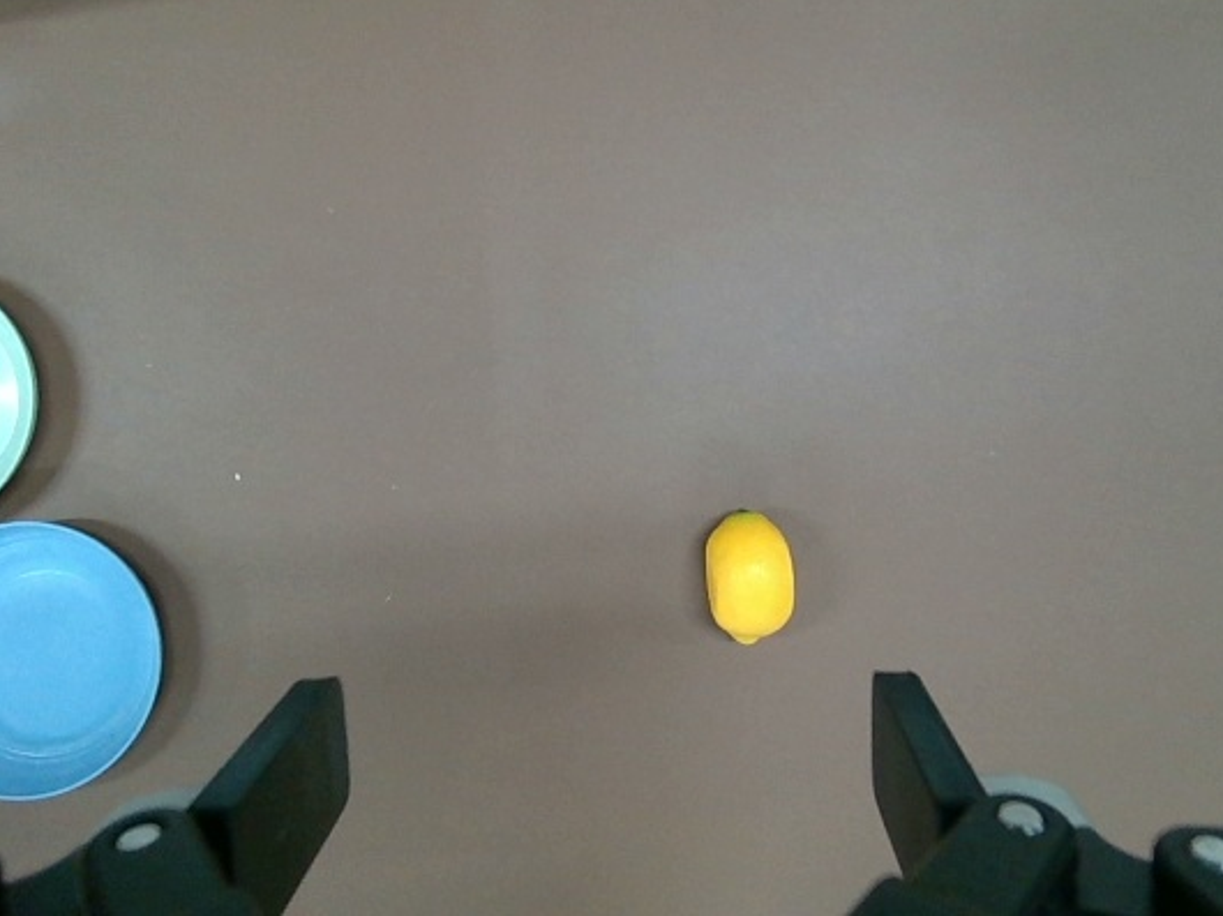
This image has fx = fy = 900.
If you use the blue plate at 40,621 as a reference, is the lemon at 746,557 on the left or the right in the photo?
right
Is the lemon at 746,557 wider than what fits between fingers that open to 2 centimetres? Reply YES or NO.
YES
